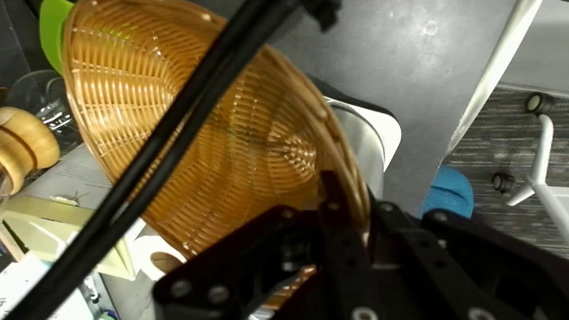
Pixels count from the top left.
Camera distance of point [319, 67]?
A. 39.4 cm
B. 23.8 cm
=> A
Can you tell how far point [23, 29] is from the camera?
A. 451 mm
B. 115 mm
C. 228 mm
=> A
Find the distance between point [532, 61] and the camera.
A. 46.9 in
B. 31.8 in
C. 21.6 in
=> A
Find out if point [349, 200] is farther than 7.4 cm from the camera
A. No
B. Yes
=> B
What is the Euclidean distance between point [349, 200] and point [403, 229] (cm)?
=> 2.8 cm
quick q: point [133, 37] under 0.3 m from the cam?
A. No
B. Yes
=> B
